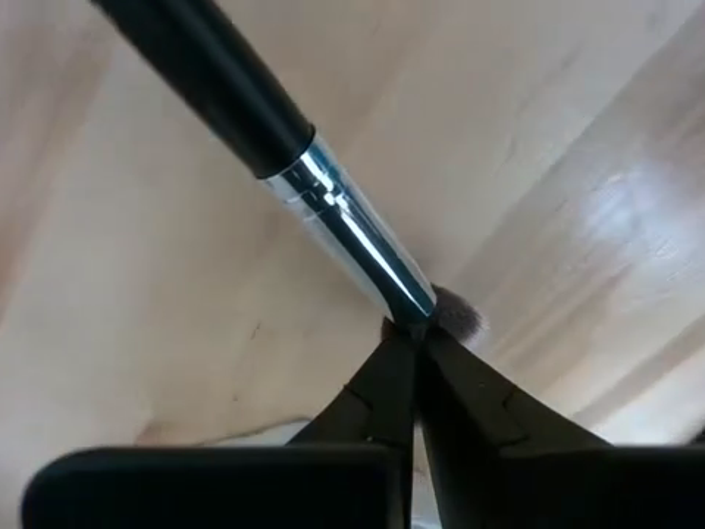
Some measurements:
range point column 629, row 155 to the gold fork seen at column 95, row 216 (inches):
not in this picture
farther one between point column 551, row 235 and point column 269, row 80:
point column 551, row 235
3D dist point column 119, row 309 to point column 548, row 182 (inches):
4.1
pixel of the silver ferrule:
column 351, row 243
estimated depth of the black handle seen at column 204, row 77 (inches):
2.6
